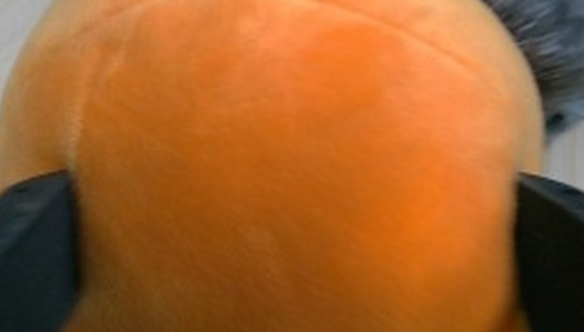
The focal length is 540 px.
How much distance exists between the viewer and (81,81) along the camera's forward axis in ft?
0.279

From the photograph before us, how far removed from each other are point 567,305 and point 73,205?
0.245 feet

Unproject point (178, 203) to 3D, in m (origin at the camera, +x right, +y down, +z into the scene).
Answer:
(-0.017, 0.006, 0.080)

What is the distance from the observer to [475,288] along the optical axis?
84 millimetres

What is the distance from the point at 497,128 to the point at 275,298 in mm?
44

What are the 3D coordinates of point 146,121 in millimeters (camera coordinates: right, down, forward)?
(-22, -7, 81)

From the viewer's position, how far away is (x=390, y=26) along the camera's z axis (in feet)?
0.276

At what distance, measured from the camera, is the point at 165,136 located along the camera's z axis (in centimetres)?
8.0

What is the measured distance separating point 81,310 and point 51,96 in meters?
0.036

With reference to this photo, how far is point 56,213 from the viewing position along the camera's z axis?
0.254 ft

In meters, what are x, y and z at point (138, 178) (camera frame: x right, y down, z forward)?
(-0.024, 0.002, 0.081)

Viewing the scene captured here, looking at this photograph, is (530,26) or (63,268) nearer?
(63,268)

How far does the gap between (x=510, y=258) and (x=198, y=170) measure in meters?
0.051

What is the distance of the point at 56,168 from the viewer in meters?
0.087

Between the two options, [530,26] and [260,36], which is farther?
[530,26]

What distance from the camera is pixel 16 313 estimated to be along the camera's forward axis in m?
0.065

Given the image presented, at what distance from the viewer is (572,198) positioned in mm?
84

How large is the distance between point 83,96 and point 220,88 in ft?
0.077

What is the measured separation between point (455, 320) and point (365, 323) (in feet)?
0.047

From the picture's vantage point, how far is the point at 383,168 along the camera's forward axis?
3.12 inches

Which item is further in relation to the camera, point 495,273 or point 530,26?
point 530,26
